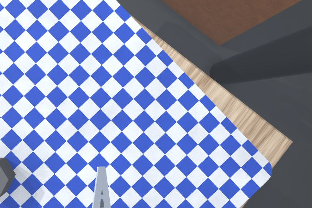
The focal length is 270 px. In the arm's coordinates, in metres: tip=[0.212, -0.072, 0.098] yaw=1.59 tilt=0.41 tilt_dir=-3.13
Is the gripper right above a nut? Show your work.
Nut: pixel (3, 176)
Going straight down, the gripper lands at: (71, 147)
Gap right in the picture ~ -0.055 m
Gap up in the picture ~ -0.022 m
Picture right, in the arm's axes = (cos(yaw), sin(yaw)) = (cos(1.59), sin(1.59)) = (-0.019, 1.000)
Picture up, in the arm's axes = (-sin(yaw), cos(yaw)) = (-1.000, -0.019)
Move = gap right * picture right + gap up * picture up = -0.055 * (-0.019, 1.000) + (-0.022) * (-1.000, -0.019) = (0.023, -0.055) m
Target = tip + move = (0.212, -0.072) + (0.023, -0.055) = (0.235, -0.127) m
Distance to move = sqrt(0.023**2 + (-0.055)**2) = 0.060 m
Lined up (within 0.02 m)? 0.060 >= 0.02, so no
